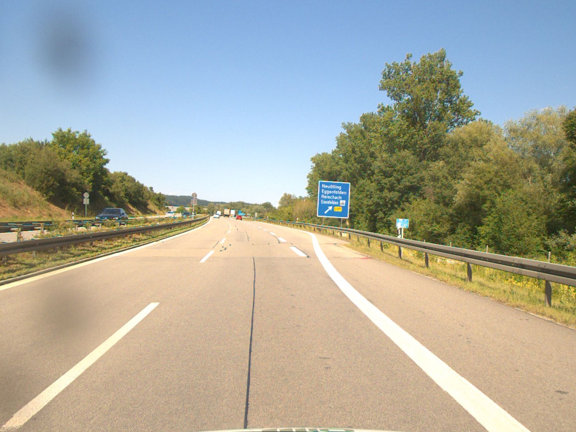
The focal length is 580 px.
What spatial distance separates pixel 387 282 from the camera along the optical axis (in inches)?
532

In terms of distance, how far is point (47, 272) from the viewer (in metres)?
15.3

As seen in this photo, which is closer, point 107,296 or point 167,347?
point 167,347

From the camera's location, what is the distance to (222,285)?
12.9 metres

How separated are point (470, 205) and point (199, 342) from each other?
6148cm

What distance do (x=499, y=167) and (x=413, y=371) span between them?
48022 mm

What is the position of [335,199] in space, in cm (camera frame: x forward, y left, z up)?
(6393, -517, 170)

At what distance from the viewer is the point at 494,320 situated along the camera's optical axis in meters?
8.63

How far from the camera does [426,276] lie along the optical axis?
1503 cm

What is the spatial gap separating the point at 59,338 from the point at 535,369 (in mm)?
5559

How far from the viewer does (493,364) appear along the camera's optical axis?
236 inches

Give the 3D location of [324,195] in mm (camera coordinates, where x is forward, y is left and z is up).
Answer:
(64016, -3975, 2149)

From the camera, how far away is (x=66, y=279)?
45.7 ft

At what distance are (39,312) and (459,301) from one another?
7.23 meters

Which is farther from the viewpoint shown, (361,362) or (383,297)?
(383,297)

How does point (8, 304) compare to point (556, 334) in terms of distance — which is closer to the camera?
point (556, 334)

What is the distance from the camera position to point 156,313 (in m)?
9.08

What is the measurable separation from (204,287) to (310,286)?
229 cm

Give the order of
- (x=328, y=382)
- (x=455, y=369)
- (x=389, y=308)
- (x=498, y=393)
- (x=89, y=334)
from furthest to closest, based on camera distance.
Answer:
1. (x=389, y=308)
2. (x=89, y=334)
3. (x=455, y=369)
4. (x=328, y=382)
5. (x=498, y=393)

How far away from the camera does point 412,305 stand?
9991 millimetres

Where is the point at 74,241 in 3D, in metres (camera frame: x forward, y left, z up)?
(19.37, 7.15, -0.83)

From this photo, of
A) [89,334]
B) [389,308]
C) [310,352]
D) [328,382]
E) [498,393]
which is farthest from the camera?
[389,308]

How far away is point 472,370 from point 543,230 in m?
45.4
